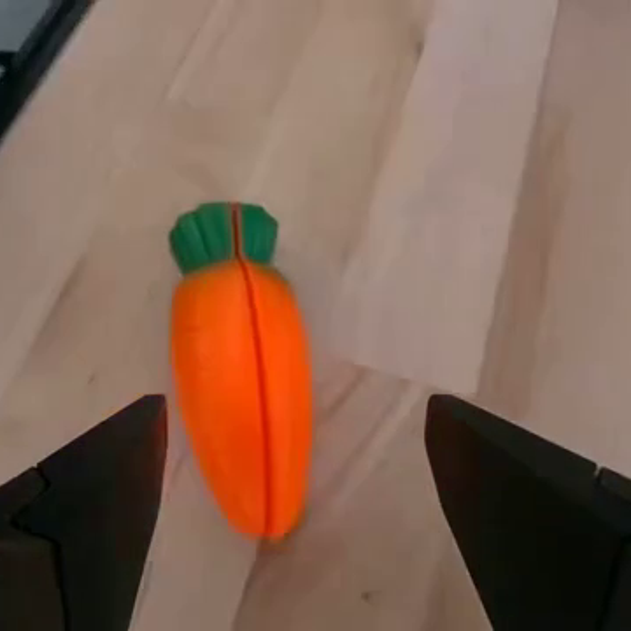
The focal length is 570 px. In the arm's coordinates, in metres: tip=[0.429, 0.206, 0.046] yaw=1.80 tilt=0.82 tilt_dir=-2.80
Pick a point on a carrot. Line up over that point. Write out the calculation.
Carrot: at (242, 412)
Spot straight below the gripper: (310, 454)
Error right in the image ≈ -0.015 m
Error up in the image ≈ 0.009 m
Image right, in the arm's axes = (cos(yaw), sin(yaw)) = (cos(1.80), sin(1.80)) = (-0.227, 0.974)
Image up, in the arm's axes = (-sin(yaw), cos(yaw)) = (-0.974, -0.227)
Move = error right × image right + error up × image up = -0.015 × (-0.227, 0.974) + 0.009 × (-0.974, -0.227) = (-0.005, -0.017) m
New position = tip + move = (0.429, 0.206) + (-0.005, -0.017) = (0.424, 0.189) m
Length of the move = √((-0.005)² + (-0.017)²) = 0.018 m
Lined up before moving (within 0.02 m)? 0.018 < 0.02, so yes
